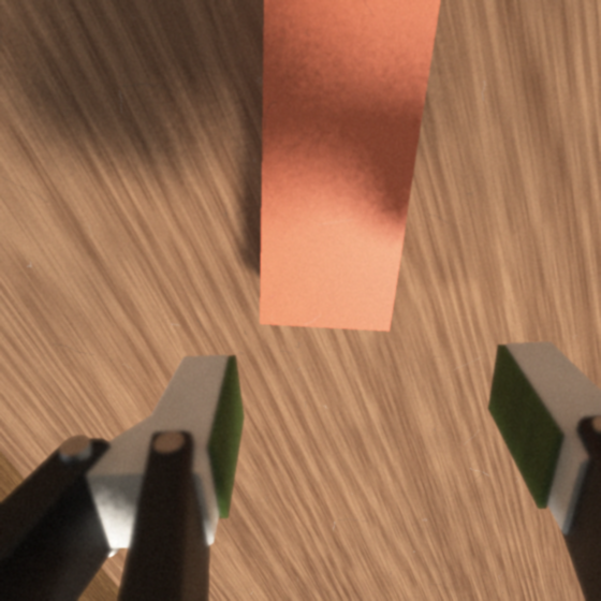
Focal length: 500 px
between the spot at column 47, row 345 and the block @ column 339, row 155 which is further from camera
My answer is the spot at column 47, row 345.
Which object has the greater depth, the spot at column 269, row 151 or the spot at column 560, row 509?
Looks like the spot at column 269, row 151.
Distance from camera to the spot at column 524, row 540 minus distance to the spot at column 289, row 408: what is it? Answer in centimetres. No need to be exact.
It's 4 centimeters farther away.
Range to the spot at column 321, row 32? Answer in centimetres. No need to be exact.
13 centimeters from the camera.
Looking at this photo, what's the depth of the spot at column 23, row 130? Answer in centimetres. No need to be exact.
Roughly 17 centimeters from the viewpoint.
